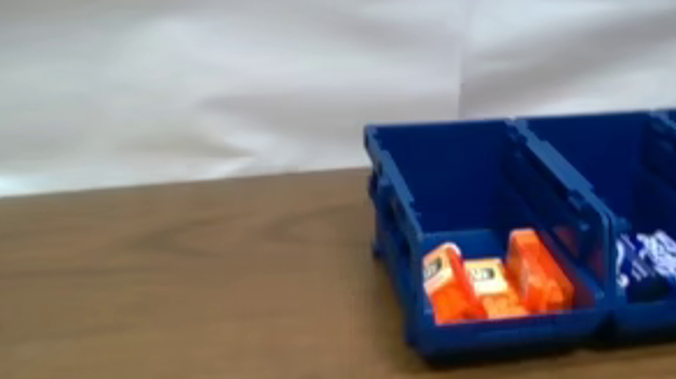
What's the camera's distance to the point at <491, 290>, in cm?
42.1 centimeters
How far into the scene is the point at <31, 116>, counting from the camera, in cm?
57.7 centimeters
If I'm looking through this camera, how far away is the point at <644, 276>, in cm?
41.2 centimeters
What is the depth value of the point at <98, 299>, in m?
0.462 meters
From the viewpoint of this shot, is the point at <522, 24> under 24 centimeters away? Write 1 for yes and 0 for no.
0
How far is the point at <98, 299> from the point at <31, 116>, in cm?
18.6 centimeters
